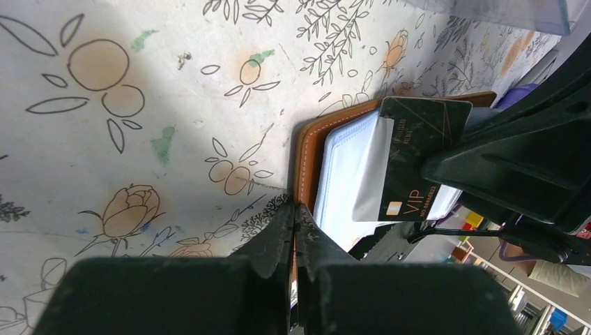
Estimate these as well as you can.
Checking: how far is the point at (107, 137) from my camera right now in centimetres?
~7.8 cm
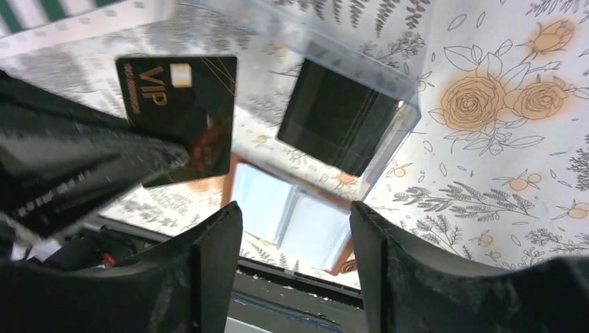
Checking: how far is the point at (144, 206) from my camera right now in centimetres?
~42.1 cm
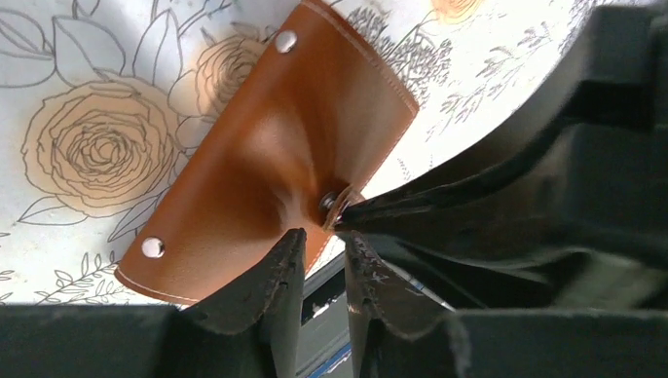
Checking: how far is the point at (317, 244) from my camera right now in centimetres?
~17.2 cm
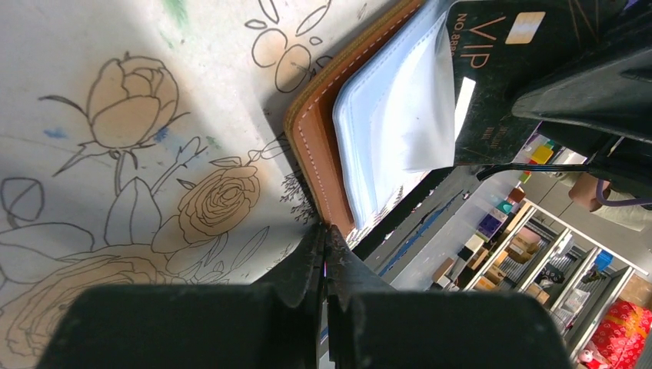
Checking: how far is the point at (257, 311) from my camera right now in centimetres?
~3.3 cm
